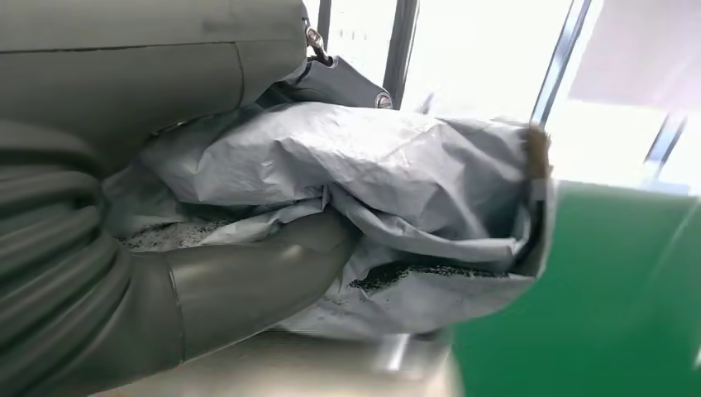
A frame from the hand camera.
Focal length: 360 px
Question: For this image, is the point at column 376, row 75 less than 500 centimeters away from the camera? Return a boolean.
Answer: true

